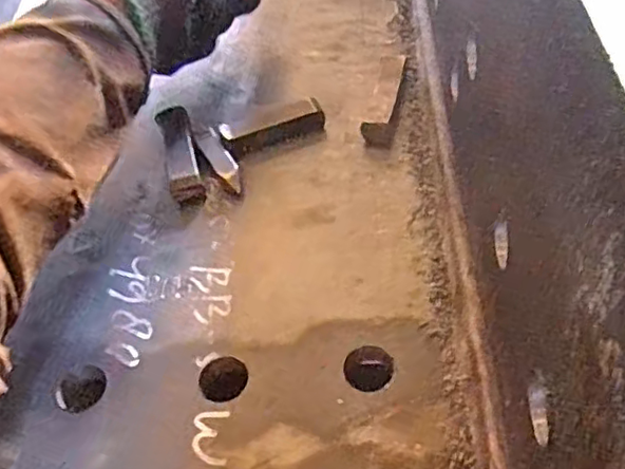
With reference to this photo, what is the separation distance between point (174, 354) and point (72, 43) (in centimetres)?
16.7

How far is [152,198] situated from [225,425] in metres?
0.170

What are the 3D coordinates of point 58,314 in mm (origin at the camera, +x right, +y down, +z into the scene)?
(-144, 45, 380)

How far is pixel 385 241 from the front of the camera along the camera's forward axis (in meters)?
0.387

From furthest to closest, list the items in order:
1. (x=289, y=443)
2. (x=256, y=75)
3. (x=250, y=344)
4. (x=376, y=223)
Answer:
(x=256, y=75), (x=376, y=223), (x=250, y=344), (x=289, y=443)

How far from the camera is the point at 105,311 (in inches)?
14.88

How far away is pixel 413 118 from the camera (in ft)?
1.483

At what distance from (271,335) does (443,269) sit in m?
0.104

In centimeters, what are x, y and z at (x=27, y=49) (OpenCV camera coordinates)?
(-13.4, -8.7, 31.8)

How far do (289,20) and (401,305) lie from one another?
0.298 m

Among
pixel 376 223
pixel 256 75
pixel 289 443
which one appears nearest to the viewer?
pixel 289 443

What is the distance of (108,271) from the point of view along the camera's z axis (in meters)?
0.394

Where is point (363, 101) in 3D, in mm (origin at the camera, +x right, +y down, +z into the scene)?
(37, -96, 473)

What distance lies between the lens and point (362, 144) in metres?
0.442

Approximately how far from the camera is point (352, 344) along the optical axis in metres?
0.346

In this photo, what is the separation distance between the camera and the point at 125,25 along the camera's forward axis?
36.9 cm

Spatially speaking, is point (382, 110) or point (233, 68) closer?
point (382, 110)

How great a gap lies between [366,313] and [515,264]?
8.9 cm

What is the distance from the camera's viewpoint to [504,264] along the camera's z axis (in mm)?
365

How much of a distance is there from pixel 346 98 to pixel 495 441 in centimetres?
27.0

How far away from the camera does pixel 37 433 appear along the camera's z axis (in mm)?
336

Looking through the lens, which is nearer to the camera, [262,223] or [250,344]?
[250,344]

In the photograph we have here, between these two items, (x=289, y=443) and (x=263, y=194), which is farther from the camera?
(x=263, y=194)
